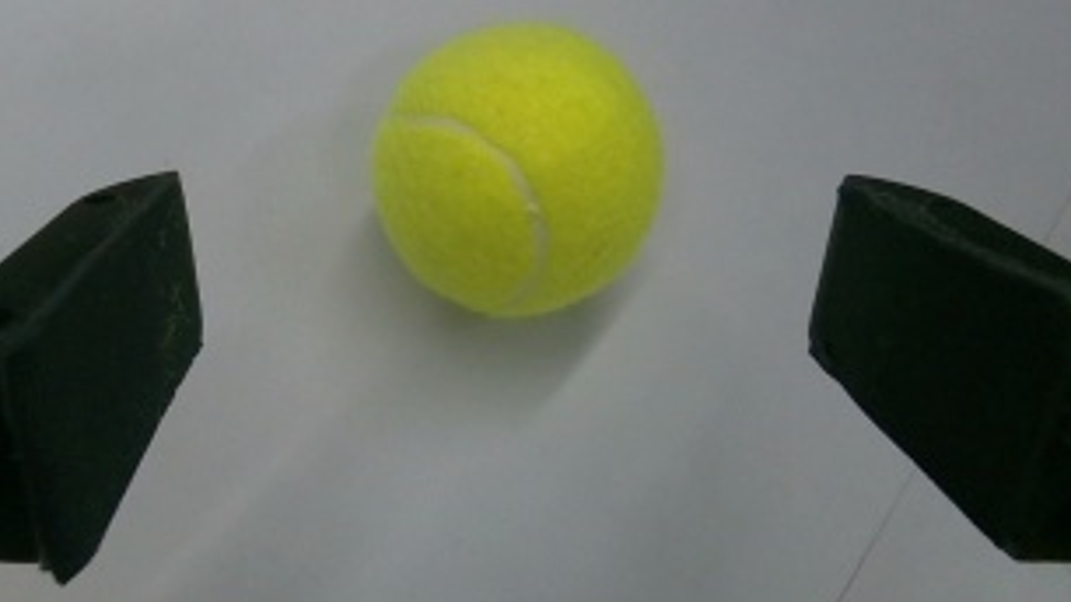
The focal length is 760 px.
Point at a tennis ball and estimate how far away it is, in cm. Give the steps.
Pixel: (516, 155)
Opposite edges: (379, 215), (655, 123)
Apparent size = √((655 − 379)² + (215 − 123)²) = 291 px
Real size ≈ 6.2 cm
Depth = focal length × real size / apparent size = 760 × 6.2 / 291 = 16.2 cm
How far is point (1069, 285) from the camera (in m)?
0.069
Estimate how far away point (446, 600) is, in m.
0.166
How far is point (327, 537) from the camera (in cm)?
16.7
